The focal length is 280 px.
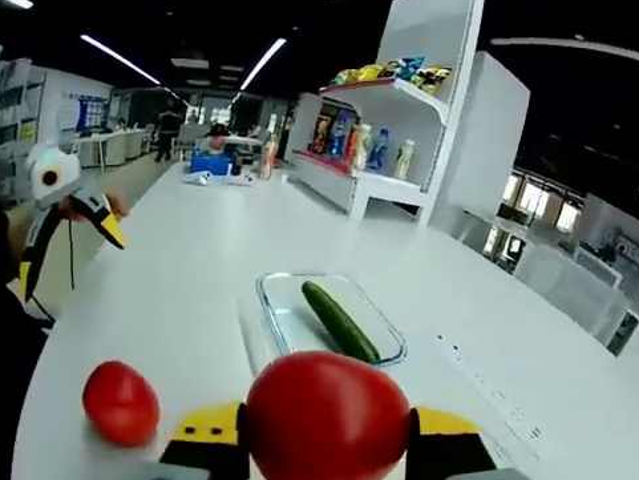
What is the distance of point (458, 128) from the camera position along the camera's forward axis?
2.46 metres

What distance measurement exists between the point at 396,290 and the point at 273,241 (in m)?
0.30

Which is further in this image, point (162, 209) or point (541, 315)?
point (162, 209)

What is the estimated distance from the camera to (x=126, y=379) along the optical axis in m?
0.16

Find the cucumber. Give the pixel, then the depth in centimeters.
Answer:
[342, 323], 34.2 centimeters

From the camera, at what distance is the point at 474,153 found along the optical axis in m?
2.51

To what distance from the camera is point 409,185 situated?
105.0 centimetres

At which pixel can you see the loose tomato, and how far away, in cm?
(121, 403), 14.7 cm

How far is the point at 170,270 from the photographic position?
0.44 m

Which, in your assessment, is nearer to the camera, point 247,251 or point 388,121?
point 247,251

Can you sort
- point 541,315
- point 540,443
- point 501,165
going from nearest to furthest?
point 540,443 → point 541,315 → point 501,165

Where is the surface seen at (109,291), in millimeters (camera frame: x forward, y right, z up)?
(343, -331, -69)

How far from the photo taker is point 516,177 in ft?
17.20

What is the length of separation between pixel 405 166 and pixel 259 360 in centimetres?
102.2

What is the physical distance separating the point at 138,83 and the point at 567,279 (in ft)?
27.49

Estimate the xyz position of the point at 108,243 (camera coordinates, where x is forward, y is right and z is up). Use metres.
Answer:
(0.477, -0.454, 0.007)

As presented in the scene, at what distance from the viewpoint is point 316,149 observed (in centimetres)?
143.9

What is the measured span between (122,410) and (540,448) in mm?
461

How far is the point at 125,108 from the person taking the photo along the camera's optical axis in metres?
5.29
